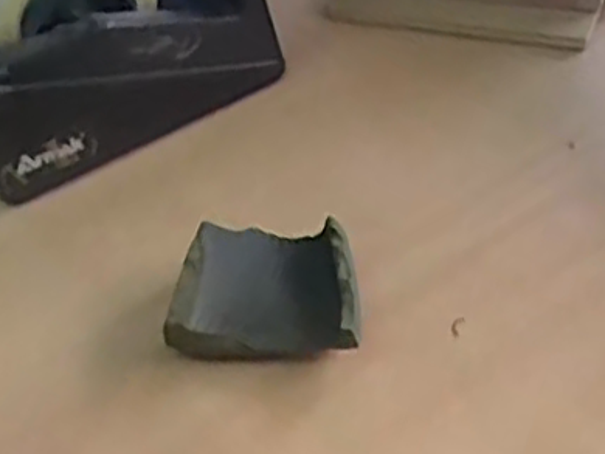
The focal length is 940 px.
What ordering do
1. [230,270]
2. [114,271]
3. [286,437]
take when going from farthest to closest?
1. [114,271]
2. [230,270]
3. [286,437]

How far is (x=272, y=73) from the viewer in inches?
25.26

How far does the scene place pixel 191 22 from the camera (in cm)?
58.0

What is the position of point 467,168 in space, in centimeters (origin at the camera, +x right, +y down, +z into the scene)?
(10.0, -3.6, 56.2)

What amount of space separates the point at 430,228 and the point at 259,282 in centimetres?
10.6

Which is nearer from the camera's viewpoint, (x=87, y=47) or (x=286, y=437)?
(x=286, y=437)

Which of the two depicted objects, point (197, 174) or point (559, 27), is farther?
point (559, 27)

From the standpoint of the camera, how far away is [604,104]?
0.590 metres

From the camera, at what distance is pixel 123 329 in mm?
493

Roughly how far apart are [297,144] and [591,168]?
0.182 meters

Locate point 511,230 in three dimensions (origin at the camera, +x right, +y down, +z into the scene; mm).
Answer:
(115, 2, 513)

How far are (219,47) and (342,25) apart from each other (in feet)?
0.447

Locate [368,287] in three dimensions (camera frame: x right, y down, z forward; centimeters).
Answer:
(3.4, 3.0, 47.8)

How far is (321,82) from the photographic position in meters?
0.648

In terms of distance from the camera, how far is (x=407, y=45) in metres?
0.672

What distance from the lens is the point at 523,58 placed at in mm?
652

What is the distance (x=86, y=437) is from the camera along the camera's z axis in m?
0.447

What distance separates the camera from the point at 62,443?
0.447 meters

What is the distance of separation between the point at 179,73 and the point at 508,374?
0.282 meters

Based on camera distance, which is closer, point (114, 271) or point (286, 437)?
point (286, 437)

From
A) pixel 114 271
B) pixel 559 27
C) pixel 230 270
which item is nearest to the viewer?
pixel 230 270

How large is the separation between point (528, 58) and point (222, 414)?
0.352 metres

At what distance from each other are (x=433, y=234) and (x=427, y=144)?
0.326ft
